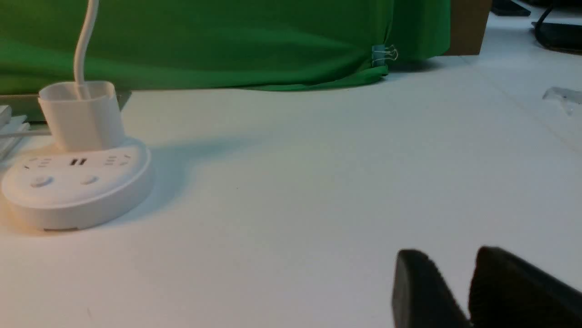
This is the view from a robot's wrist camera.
Operator: Judging from the image, how far is the spot at (x=514, y=77) from the spot at (x=49, y=273)? Report lengths in mm. No need to be exact.
Robot: 694
Operator: What's the camera depth reading for the spot at (x=493, y=156)? Report lengths in mm. No need to be exact.
Robot: 476
Operator: Give the 3D distance separating the binder clip located at (x=384, y=54) and the spot at (x=13, y=212). Report lengths in mm. No need to be exact.
Robot: 539
Operator: What's the distance to the spot at (x=13, y=212) from the camera position? Report lengths in mm. No need to be exact.
Robot: 366
Operator: From the camera's viewpoint, is the spot at (x=102, y=123) closer in than the binder clip located at (x=384, y=54)? Answer yes or no.
Robot: Yes
Operator: What's the depth to the spot at (x=155, y=77)? Report lengths in mm. No need to be exact.
Robot: 614
Operator: Camera distance of the spot at (x=14, y=71)? Report lengths in mm. No need to be exact.
Robot: 567
Operator: If I'm looking through this camera, how far away is the spot at (x=514, y=77)? Report lengths in mm. No need to be exact.
Robot: 681
